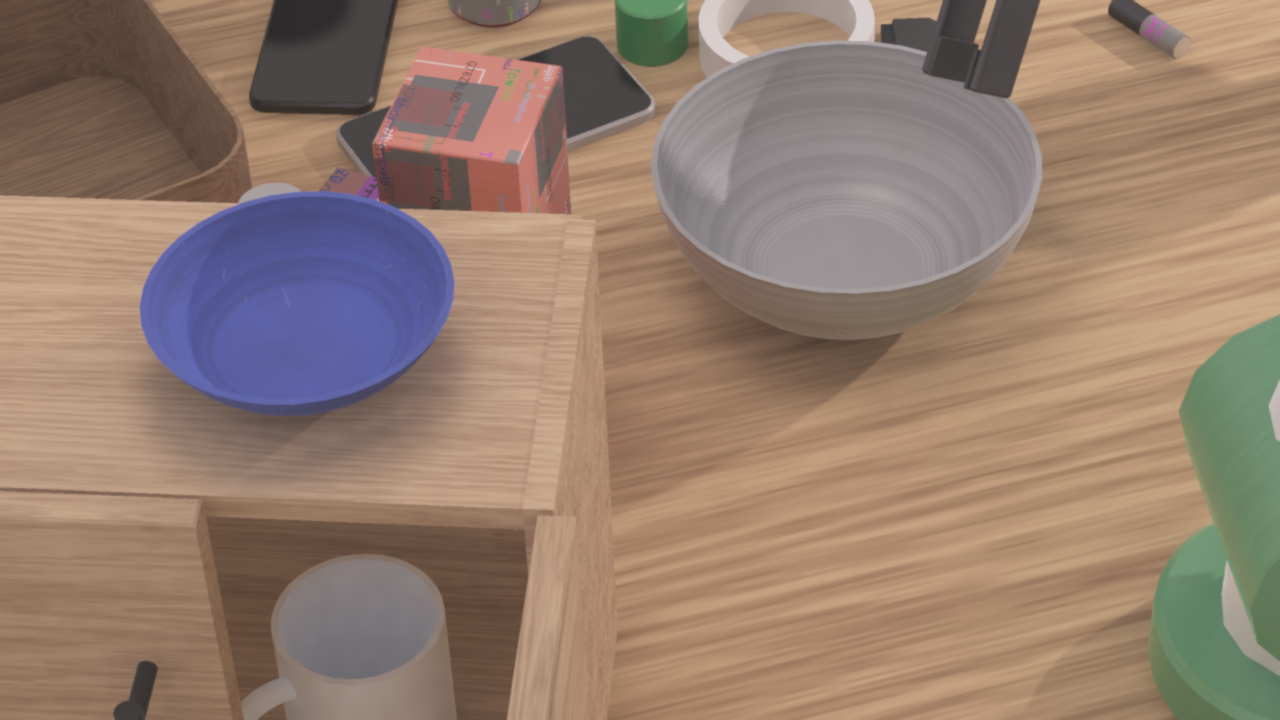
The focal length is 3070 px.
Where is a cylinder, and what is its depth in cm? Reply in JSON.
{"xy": [651, 31], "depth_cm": 166.6}
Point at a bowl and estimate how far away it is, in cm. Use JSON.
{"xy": [844, 187], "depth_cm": 159.2}
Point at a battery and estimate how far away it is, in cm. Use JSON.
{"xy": [1150, 27], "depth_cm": 167.6}
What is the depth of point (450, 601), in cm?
139.0
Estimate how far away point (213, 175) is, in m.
1.497
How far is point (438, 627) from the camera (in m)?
1.259
